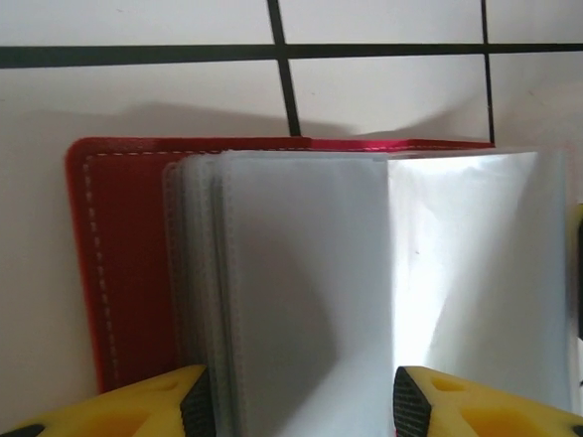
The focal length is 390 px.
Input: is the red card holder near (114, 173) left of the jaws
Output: yes
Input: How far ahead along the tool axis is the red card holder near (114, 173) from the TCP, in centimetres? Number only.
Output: 1.2
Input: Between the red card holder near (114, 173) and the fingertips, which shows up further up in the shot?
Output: the red card holder near (114, 173)
